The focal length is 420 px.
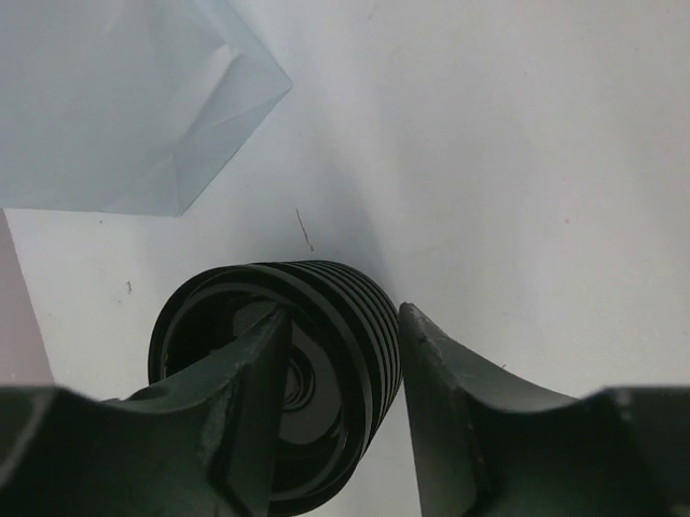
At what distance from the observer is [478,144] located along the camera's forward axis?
0.195 metres

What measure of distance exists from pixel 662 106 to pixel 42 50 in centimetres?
22.4

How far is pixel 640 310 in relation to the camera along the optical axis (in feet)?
0.581

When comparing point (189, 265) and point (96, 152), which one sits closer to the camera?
point (96, 152)

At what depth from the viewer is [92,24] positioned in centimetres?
13.1

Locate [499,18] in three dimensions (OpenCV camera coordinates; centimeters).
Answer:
(6.8, -11.0, 18.8)

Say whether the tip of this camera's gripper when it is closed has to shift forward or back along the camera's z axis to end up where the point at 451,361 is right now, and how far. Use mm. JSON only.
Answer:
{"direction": "back", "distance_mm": 59}

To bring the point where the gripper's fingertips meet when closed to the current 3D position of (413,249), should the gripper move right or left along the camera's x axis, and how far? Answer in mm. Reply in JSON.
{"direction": "right", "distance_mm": 34}

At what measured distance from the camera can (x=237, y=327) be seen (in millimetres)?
174

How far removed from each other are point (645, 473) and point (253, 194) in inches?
9.04

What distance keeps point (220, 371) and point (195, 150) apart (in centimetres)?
15.4

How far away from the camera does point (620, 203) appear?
0.579ft

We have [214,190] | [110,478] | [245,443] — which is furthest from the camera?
[214,190]

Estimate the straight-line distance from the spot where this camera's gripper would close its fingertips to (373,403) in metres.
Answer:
0.036

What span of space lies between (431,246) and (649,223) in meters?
0.091

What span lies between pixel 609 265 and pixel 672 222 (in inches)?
1.12

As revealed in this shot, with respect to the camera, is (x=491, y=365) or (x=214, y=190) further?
(x=214, y=190)

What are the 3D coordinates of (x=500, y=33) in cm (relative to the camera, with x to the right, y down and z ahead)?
(6.9, -10.3, 18.8)

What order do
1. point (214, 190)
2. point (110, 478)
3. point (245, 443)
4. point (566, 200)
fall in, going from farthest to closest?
point (214, 190) → point (566, 200) → point (245, 443) → point (110, 478)

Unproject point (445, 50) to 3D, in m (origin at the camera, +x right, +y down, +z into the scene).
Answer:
(0.046, -0.100, 0.197)

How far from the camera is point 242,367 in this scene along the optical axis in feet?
0.288

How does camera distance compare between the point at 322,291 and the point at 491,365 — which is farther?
the point at 322,291

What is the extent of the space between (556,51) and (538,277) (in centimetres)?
9.9

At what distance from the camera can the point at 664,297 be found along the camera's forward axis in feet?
0.569

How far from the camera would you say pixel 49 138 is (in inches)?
5.88

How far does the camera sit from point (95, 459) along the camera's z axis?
3.8cm

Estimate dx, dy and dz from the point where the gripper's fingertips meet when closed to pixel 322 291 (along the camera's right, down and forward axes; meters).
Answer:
(-0.008, -0.006, 0.012)
